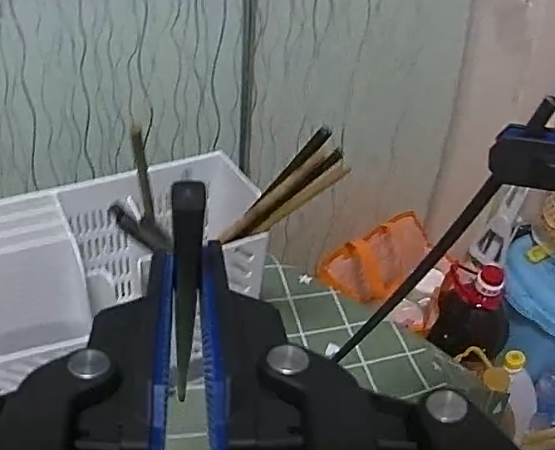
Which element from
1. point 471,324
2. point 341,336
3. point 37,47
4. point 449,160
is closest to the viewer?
point 341,336

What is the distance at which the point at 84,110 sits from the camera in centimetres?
73.5

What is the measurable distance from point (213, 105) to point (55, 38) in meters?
0.27

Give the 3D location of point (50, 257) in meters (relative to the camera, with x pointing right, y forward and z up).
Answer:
(-0.144, 0.305, -0.024)

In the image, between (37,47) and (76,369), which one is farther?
(37,47)

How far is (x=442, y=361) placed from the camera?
494 mm

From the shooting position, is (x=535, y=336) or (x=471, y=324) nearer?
(x=471, y=324)

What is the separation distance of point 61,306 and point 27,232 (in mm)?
59

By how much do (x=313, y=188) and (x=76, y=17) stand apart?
51.7 centimetres

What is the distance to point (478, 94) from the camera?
902 mm

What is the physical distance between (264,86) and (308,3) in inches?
5.96

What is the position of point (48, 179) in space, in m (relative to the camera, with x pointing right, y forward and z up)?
(-0.378, 0.786, 0.069)

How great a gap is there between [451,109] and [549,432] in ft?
2.13

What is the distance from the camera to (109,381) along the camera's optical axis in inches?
3.07

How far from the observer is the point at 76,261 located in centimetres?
30.3

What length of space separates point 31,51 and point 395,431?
0.74 m

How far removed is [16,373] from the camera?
319 mm

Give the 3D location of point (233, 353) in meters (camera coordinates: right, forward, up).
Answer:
(-0.007, 0.090, -0.023)

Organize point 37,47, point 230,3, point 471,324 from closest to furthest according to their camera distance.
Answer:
point 37,47, point 230,3, point 471,324

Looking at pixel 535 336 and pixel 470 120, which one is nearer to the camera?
pixel 535 336

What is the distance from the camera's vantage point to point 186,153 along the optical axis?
0.84 metres

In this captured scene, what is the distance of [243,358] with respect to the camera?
89 millimetres

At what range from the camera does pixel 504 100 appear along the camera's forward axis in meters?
0.84
